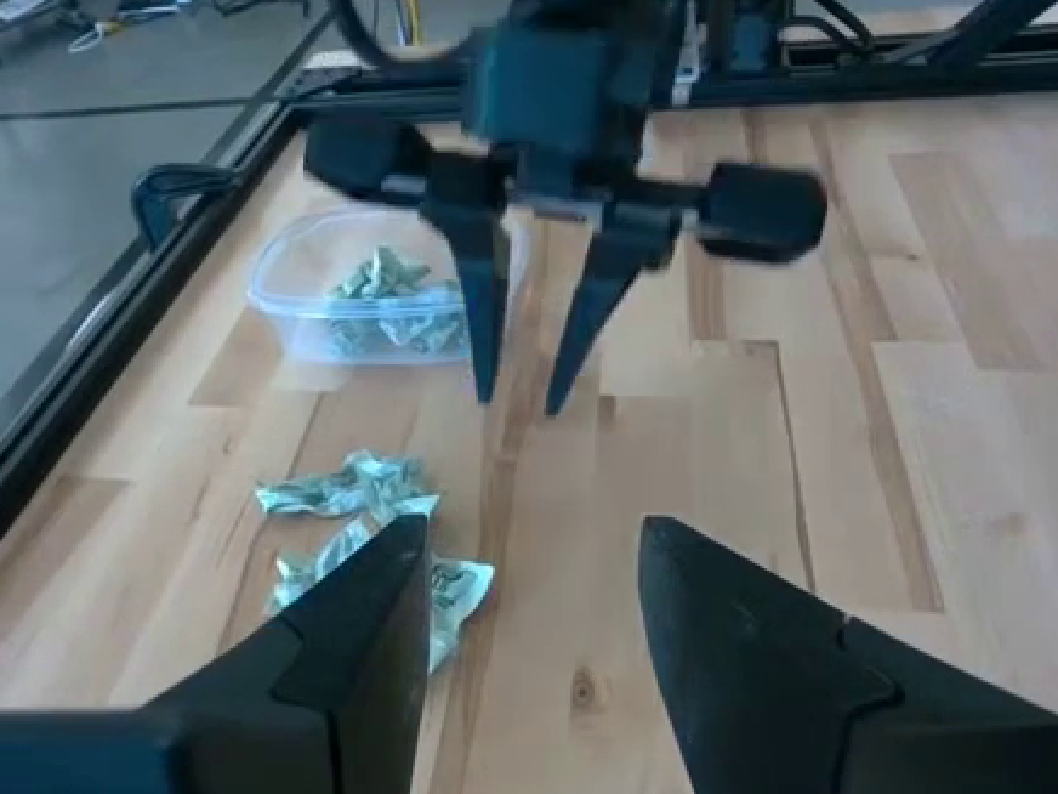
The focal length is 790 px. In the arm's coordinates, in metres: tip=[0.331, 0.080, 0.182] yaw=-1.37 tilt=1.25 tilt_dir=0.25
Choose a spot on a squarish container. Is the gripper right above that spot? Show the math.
Squarish container: pixel (391, 331)
Going straight down, the gripper lands: below the picture
Offset right in the picture ≈ -0.068 m
Offset up in the picture ≈ 0.271 m
Picture right, in the arm's axes = (cos(yaw), sin(yaw)) = (cos(-1.37), sin(-1.37)) = (0.199, -0.980)
Picture up, in the arm's axes = (-sin(yaw), cos(yaw)) = (0.980, 0.199)
Move = offset right × picture right + offset up × picture up = -0.068 × (0.199, -0.980) + 0.271 × (0.980, 0.199) = (0.252, 0.121) m
New position = tip + move = (0.331, 0.080) + (0.252, 0.121) = (0.583, 0.201) m
Length of the move = √(0.252² + 0.121²) = 0.280 m
Lined up (within 0.02 m)? 0.280 ≥ 0.02, so no
